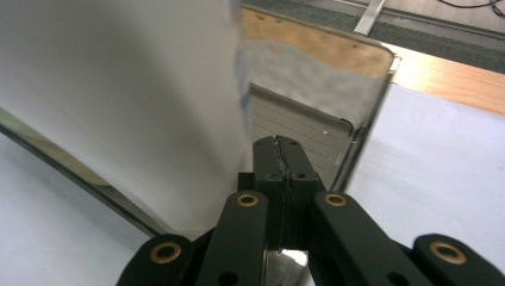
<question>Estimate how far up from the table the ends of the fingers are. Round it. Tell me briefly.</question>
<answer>The drop is 0.08 m.</answer>
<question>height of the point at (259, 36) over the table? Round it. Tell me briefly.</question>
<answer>Its height is 0.05 m.</answer>
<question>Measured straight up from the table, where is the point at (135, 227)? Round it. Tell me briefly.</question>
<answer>Its height is 0.00 m.</answer>
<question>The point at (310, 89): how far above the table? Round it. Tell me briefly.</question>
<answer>Its height is 0.02 m.</answer>
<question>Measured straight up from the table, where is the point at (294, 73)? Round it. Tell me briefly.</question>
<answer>It's 0.03 m up.</answer>
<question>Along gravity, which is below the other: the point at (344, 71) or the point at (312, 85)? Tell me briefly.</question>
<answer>The point at (312, 85) is lower.</answer>
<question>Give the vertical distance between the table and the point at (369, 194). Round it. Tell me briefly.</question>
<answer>It's 0.00 m up.</answer>
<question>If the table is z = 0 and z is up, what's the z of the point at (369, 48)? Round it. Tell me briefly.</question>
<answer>It's 0.07 m up.</answer>
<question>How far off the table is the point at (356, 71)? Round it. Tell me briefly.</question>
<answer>It's 0.05 m up.</answer>
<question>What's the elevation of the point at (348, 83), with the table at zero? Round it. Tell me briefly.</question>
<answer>Its height is 0.04 m.</answer>
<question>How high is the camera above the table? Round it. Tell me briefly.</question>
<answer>It's 0.18 m up.</answer>
